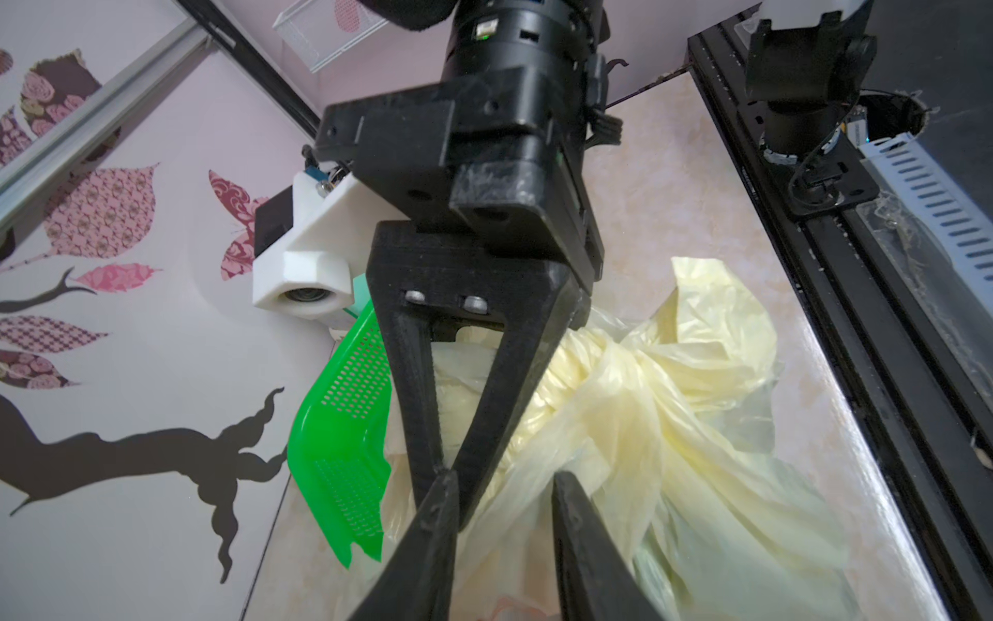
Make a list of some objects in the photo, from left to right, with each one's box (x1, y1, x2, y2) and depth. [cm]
clear plastic container: [273, 0, 387, 72]; 61.4 cm
green plastic basket: [288, 304, 392, 568]; 44.9 cm

